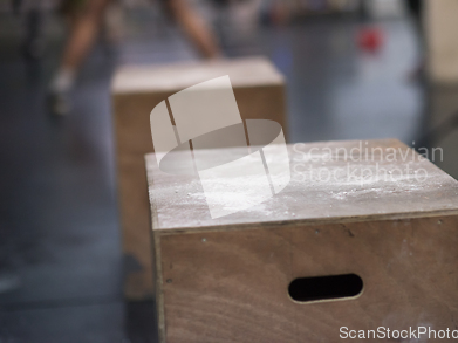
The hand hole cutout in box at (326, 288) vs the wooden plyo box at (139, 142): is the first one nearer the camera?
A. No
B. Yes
B.
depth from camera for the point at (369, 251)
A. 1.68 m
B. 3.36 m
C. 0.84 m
A.
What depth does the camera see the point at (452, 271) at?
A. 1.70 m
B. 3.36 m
A.
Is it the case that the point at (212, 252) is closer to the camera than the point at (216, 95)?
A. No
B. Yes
B.
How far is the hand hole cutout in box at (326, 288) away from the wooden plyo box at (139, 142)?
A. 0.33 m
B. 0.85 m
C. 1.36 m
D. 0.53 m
B.
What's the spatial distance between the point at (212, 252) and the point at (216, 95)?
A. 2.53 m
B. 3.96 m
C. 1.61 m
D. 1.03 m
D.
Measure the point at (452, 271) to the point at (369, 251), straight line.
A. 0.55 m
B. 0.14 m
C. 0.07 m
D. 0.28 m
B.
